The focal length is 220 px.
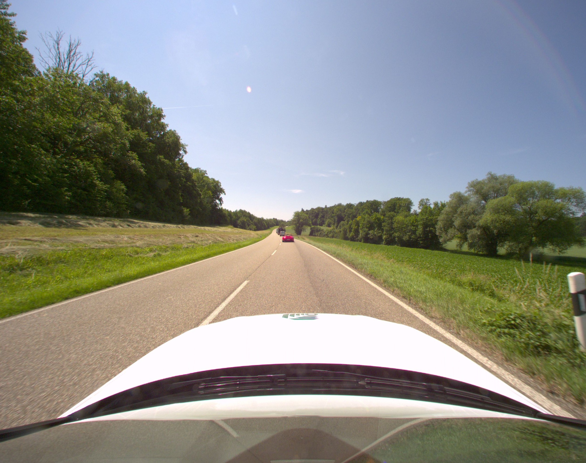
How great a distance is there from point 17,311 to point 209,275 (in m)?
4.29

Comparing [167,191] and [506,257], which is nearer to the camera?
[167,191]

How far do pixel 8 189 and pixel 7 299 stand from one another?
18.8 m

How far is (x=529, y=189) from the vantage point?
53566 millimetres

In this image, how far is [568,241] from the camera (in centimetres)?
5097

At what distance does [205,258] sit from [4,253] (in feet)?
25.0

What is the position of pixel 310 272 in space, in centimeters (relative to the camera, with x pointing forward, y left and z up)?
(809, -49, -156)

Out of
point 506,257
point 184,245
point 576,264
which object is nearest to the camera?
point 184,245

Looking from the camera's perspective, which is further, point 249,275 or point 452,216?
point 452,216

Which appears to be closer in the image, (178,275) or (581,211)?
(178,275)

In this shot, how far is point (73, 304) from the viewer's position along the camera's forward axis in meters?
4.99

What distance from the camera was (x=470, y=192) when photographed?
7225 cm

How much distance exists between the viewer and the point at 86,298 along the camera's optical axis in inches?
212

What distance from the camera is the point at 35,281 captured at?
21.8 feet

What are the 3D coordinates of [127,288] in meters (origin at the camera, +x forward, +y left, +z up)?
(6.38, 4.94, -1.68)

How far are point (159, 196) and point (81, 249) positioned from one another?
36.2 m

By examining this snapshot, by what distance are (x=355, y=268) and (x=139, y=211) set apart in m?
35.7

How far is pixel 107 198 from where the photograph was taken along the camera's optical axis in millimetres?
25921

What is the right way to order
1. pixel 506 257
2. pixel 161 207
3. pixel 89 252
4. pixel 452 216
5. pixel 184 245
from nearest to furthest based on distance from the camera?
pixel 89 252
pixel 184 245
pixel 161 207
pixel 506 257
pixel 452 216

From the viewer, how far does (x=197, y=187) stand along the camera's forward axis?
76.1m

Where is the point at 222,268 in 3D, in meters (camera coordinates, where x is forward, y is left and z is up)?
(9.58, 3.26, -1.65)

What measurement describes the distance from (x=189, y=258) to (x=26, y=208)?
48.8 ft

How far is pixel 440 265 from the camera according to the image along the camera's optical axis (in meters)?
28.5
